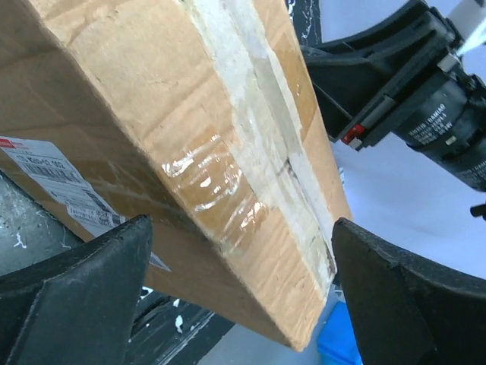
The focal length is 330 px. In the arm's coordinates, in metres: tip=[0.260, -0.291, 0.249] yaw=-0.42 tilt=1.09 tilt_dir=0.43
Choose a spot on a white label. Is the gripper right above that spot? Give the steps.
White label: pixel (38, 157)
Spot straight below the gripper: (220, 220)
Gap right in the picture: about -0.037 m
Gap up in the picture: about 0.027 m
Picture right, in the arm's axes = (cos(yaw), sin(yaw)) = (cos(-0.42), sin(-0.42)) = (0.913, -0.408)
Picture up, in the arm's axes = (-sin(yaw), cos(yaw)) = (0.408, 0.913)
Move = gap right * picture right + gap up * picture up = -0.037 * (0.913, -0.408) + 0.027 * (0.408, 0.913) = (-0.023, 0.040) m
Goal = tip + move = (0.260, -0.291) + (-0.023, 0.040) = (0.237, -0.251) m
Length of the move = sqrt((-0.023)^2 + 0.040^2) = 0.046 m
Lined up (within 0.02 m)? 0.046 >= 0.02, so no
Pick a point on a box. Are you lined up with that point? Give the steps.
Box: pixel (134, 103)
Spot straight below the gripper: (220, 220)
Gap right in the picture: about -0.043 m
Gap up in the picture: about 0.051 m
Picture right, in the arm's axes = (cos(yaw), sin(yaw)) = (cos(-0.42), sin(-0.42)) = (0.913, -0.408)
Picture up, in the arm's axes = (-sin(yaw), cos(yaw)) = (0.408, 0.913)
Move = gap right * picture right + gap up * picture up = -0.043 * (0.913, -0.408) + 0.051 * (0.408, 0.913) = (-0.018, 0.064) m
Goal = tip + move = (0.260, -0.291) + (-0.018, 0.064) = (0.242, -0.227) m
Length of the move = sqrt((-0.018)^2 + 0.064^2) = 0.066 m
Lined up (within 0.02 m)? 0.066 >= 0.02, so no
